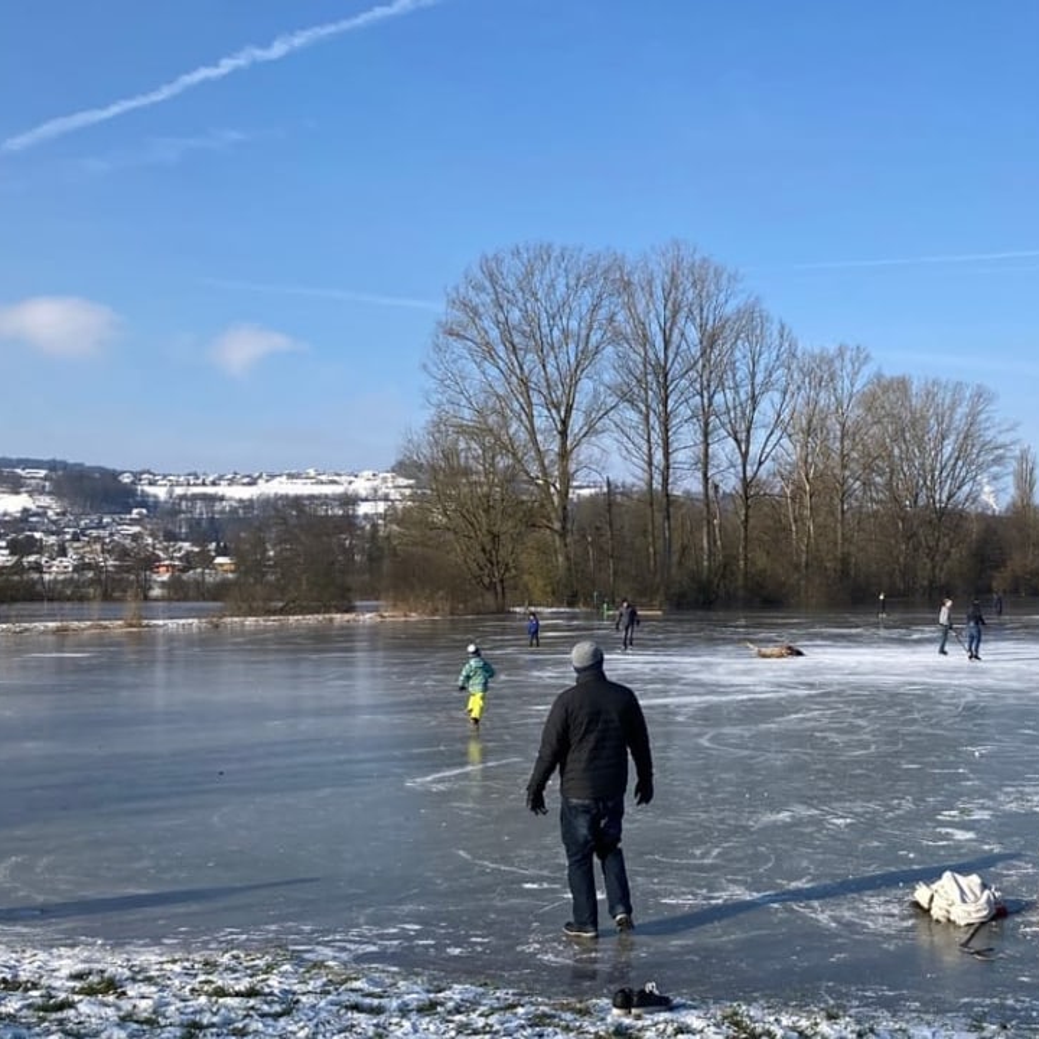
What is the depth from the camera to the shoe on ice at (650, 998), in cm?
509.4
